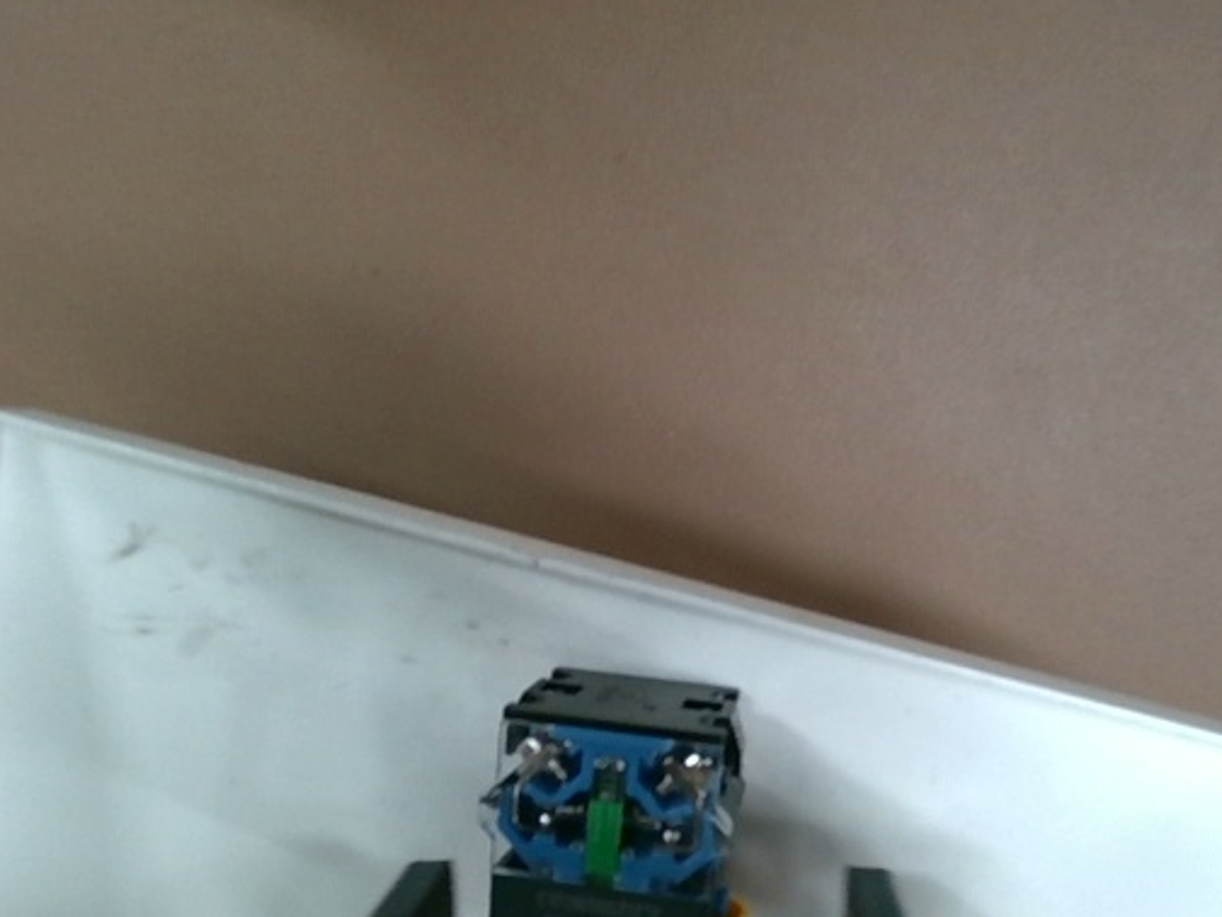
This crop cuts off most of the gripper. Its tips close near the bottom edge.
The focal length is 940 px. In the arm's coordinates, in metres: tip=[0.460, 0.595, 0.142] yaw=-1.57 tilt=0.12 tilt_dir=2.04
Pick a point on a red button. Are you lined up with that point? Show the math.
Red button: at (617, 886)
Spot straight below the gripper: (654, 905)
Offset right in the image: about -0.004 m
Offset up in the image: about 0.011 m
Image right, in the arm's axes = (cos(yaw), sin(yaw)) = (cos(-1.57), sin(-1.57)) = (0.001, -1.000)
Image up, in the arm's axes = (-sin(yaw), cos(yaw)) = (1.000, 0.001)
Move = offset right * image right + offset up * image up = -0.004 * (0.001, -1.000) + 0.011 * (1.000, 0.001) = (0.011, 0.004) m
New position = tip + move = (0.460, 0.595) + (0.011, 0.004) = (0.471, 0.599) m
Distance to move = sqrt(0.011^2 + 0.004^2) = 0.012 m
Lined up (within 0.02 m)? 0.012 < 0.02, so yes
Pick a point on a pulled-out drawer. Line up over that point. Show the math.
Pulled-out drawer: at (224, 709)
Spot straight below the gripper: (654, 905)
Offset right in the image: about -0.090 m
Offset up in the image: about 0.027 m
Image right, in the arm's axes = (cos(yaw), sin(yaw)) = (cos(-1.57), sin(-1.57)) = (0.001, -1.000)
Image up, in the arm's axes = (-sin(yaw), cos(yaw)) = (1.000, 0.001)
Move = offset right * image right + offset up * image up = -0.090 * (0.001, -1.000) + 0.027 * (1.000, 0.001) = (0.027, 0.090) m
New position = tip + move = (0.460, 0.595) + (0.027, 0.090) = (0.487, 0.685) m
Distance to move = sqrt(0.027^2 + 0.090^2) = 0.094 m
Lined up before the move (within 0.02 m)? 0.094 >= 0.02, so no
